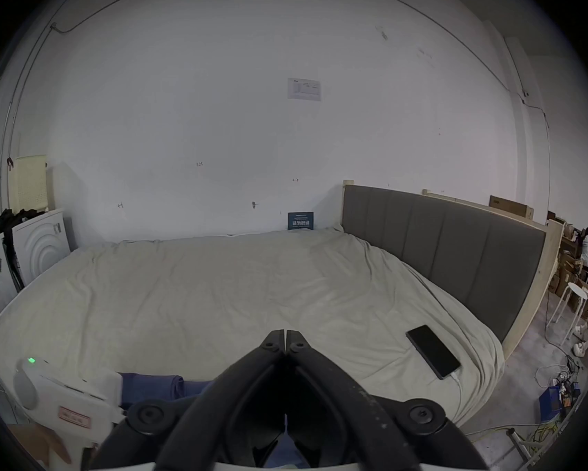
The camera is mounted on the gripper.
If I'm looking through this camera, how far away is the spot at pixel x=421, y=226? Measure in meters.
0.582 m

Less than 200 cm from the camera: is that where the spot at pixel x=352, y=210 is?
yes

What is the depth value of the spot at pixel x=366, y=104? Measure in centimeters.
117.5 cm

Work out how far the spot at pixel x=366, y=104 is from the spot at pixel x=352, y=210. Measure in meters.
0.838 m

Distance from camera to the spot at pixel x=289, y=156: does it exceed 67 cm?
yes

